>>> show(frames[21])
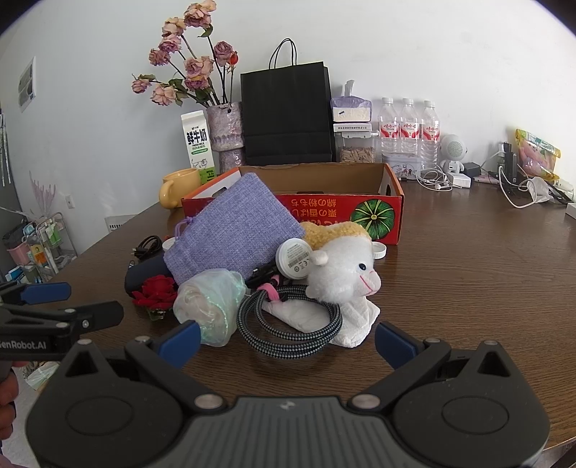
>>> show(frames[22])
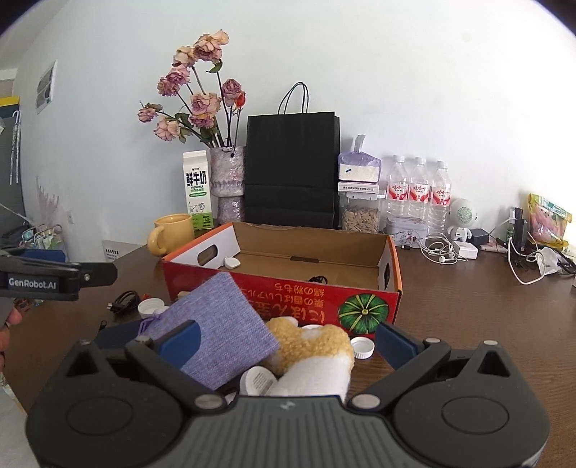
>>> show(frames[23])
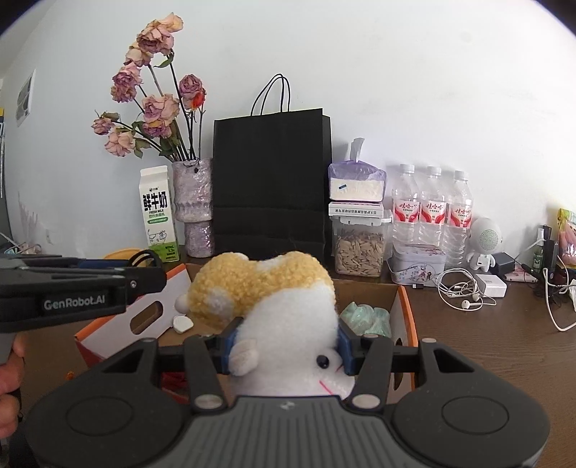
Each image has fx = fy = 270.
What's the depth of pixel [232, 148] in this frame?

52.7cm.

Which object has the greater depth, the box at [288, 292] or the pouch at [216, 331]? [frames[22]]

The box.

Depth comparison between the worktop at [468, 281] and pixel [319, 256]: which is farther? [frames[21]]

The worktop at [468, 281].

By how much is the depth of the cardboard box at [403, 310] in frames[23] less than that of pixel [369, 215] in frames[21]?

5.6cm.

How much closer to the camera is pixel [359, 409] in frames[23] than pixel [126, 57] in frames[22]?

72.8cm.

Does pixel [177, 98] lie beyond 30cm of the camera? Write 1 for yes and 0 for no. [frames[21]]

1

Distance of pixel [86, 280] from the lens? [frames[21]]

35.2cm.

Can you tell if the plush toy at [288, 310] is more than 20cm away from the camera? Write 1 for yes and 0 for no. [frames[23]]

0

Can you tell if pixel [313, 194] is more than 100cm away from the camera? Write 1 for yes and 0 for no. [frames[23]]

0

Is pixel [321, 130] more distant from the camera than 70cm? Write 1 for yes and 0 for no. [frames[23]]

0

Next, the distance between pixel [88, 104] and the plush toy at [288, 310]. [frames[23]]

119.9cm.

